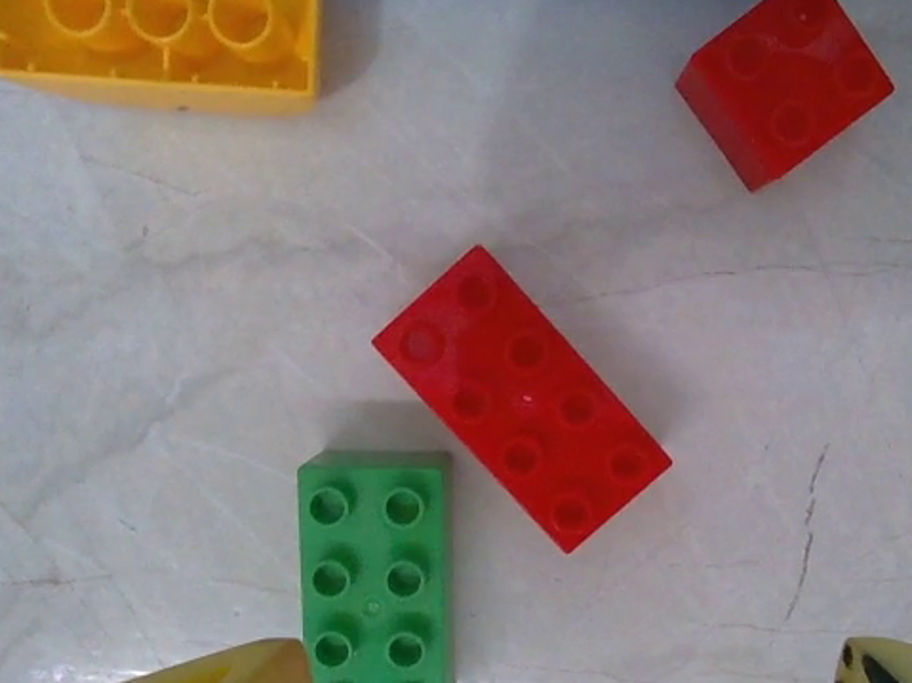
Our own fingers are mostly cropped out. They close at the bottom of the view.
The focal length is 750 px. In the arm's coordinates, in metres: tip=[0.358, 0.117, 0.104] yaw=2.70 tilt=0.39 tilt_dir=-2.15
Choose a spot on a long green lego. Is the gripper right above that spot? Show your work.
Long green lego: at (374, 594)
Where the gripper would land: (552, 533)
Error right in the image ≈ -0.039 m
Error up in the image ≈ -0.013 m
Image right, in the arm's axes = (cos(yaw), sin(yaw)) = (cos(2.70), sin(2.70)) = (-0.904, 0.427)
Image up, in the arm's axes = (-sin(yaw), cos(yaw)) = (-0.427, -0.904)
Move = error right * image right + error up * image up = -0.039 * (-0.904, 0.427) + (-0.013) * (-0.427, -0.904) = (0.041, -0.005) m
Target = tip + move = (0.358, 0.117) + (0.041, -0.005) = (0.399, 0.112) m
Distance to move = sqrt(0.041^2 + (-0.005)^2) = 0.041 m
Lined up (within 0.02 m)? 0.041 >= 0.02, so no
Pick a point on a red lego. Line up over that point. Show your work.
Red lego: at (520, 402)
Where the gripper would land: (552, 533)
Error right in the image ≈ -0.006 m
Error up in the image ≈ 0.029 m
Image right, in the arm's axes = (cos(yaw), sin(yaw)) = (cos(2.70), sin(2.70)) = (-0.904, 0.427)
Image up, in the arm's axes = (-sin(yaw), cos(yaw)) = (-0.427, -0.904)
Move = error right * image right + error up * image up = -0.006 * (-0.904, 0.427) + 0.029 * (-0.427, -0.904) = (-0.007, -0.029) m
Target = tip + move = (0.358, 0.117) + (-0.007, -0.029) = (0.351, 0.088) m
Distance to move = sqrt((-0.007)^2 + (-0.029)^2) = 0.030 m
Lined up to begin with (within 0.02 m)? 0.030 >= 0.02, so no
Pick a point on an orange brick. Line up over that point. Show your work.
Orange brick: at (151, 12)
Where the gripper would land: (552, 533)
Error right in the image ≈ -0.079 m
Error up in the image ≈ 0.110 m
Image right, in the arm's axes = (cos(yaw), sin(yaw)) = (cos(2.70), sin(2.70)) = (-0.904, 0.427)
Image up, in the arm's axes = (-sin(yaw), cos(yaw)) = (-0.427, -0.904)
Move = error right * image right + error up * image up = -0.079 * (-0.904, 0.427) + 0.110 * (-0.427, -0.904) = (0.024, -0.133) m
Target = tip + move = (0.358, 0.117) + (0.024, -0.133) = (0.382, -0.016) m
Distance to move = sqrt(0.024^2 + (-0.133)^2) = 0.135 m
Lined up to begin with (within 0.02 m)? 0.135 >= 0.02, so no
